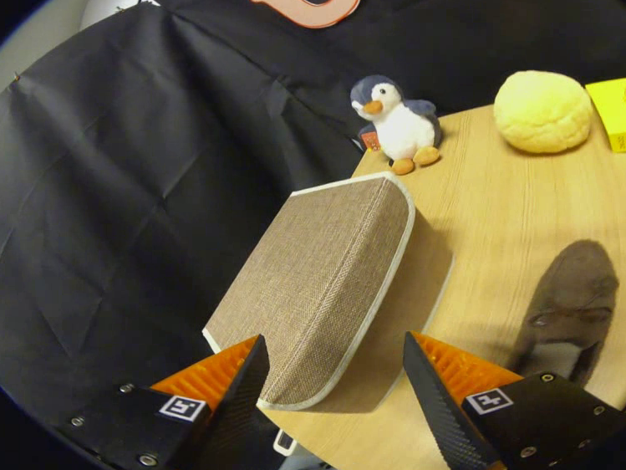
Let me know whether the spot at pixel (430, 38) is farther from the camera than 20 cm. Yes
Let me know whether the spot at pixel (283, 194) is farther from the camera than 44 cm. Yes
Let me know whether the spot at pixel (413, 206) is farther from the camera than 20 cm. Yes
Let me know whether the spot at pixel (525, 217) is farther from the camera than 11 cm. Yes
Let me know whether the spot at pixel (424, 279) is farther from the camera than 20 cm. Yes
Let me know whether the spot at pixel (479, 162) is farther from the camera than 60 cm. No
